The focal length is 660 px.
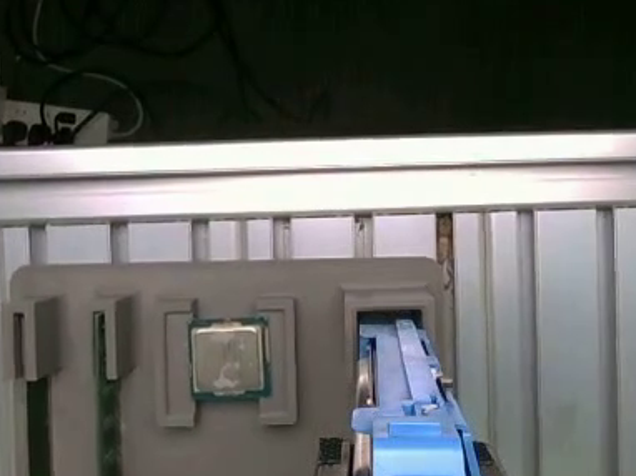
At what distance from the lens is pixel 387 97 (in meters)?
1.136

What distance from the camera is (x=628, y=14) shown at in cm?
110.4

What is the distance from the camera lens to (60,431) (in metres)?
0.328

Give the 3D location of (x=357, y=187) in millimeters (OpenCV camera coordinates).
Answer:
(20, -25, 322)

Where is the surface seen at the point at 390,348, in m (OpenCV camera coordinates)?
(0.024, 0.036, 0.215)

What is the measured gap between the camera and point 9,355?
30.5 cm

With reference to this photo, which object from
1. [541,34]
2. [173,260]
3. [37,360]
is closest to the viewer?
[37,360]

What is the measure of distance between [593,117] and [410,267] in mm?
946

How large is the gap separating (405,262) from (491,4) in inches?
37.14

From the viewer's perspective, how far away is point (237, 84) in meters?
1.152

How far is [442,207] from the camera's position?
0.320 metres

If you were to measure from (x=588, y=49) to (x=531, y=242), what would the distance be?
938 mm

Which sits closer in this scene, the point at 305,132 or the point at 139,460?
the point at 139,460

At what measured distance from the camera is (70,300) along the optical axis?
321mm

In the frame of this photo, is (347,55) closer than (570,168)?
No

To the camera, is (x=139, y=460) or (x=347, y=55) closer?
(x=139, y=460)

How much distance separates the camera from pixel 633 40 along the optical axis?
1106 mm

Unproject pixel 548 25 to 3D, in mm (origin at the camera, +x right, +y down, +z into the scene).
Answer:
(406, -374, 1113)

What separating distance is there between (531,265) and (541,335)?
0.035 meters

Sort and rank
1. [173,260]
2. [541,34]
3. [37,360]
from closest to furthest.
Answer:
[37,360], [173,260], [541,34]

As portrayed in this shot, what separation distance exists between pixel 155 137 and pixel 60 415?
893 millimetres

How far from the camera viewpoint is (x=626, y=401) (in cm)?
31.9

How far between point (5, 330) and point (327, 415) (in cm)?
15.0
